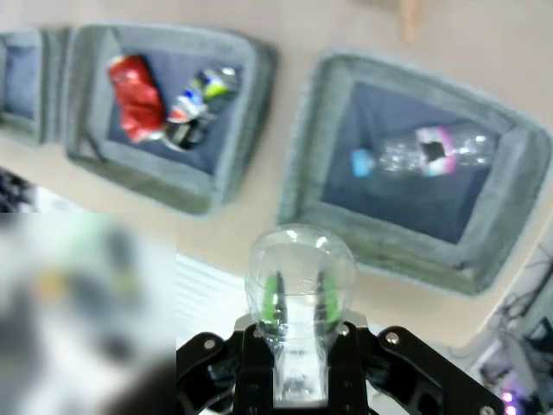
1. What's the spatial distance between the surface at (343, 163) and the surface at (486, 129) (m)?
0.19 m or so.
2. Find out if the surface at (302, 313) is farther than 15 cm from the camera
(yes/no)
No
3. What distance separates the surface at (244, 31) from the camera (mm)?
Roughly 358 mm from the viewpoint.
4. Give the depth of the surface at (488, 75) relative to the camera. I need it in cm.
Somewhere near 30 cm.
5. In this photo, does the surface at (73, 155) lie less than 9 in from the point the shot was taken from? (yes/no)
No
